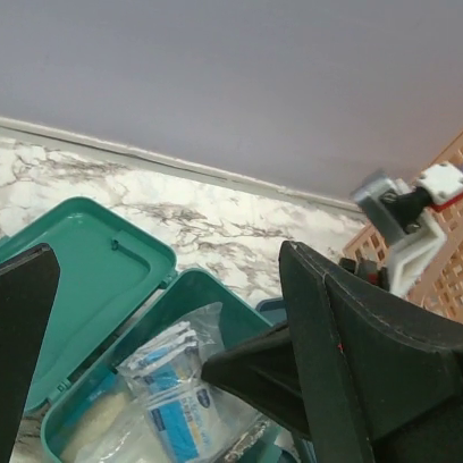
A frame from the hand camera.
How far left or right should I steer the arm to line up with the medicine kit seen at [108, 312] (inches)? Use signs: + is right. -2.7
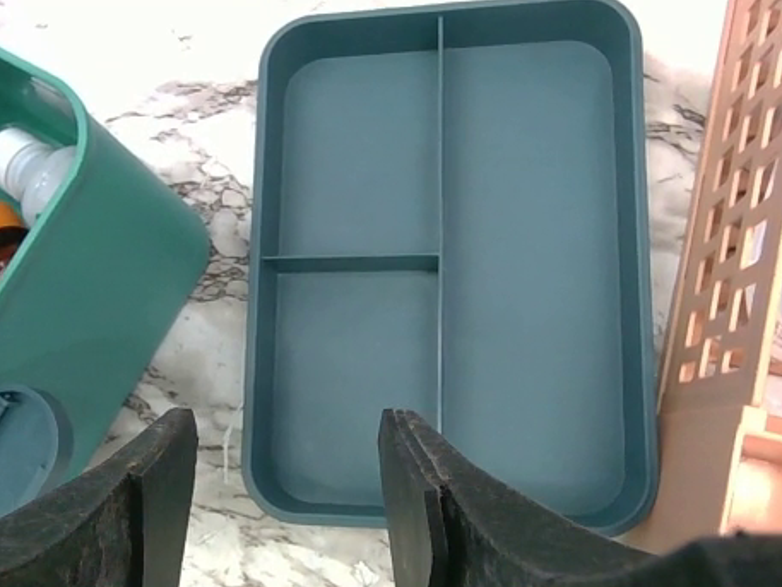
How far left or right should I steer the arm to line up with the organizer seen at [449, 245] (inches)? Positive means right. +2.6
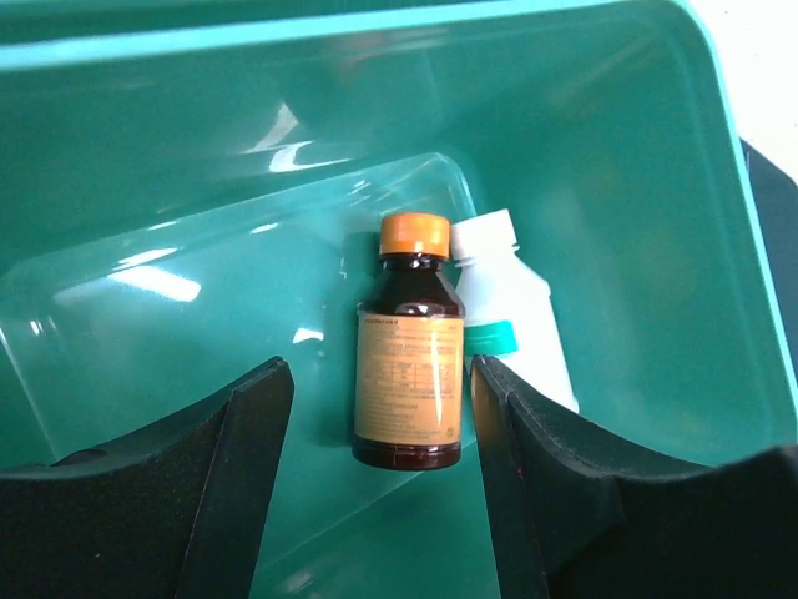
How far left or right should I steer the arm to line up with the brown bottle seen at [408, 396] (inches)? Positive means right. +0.4
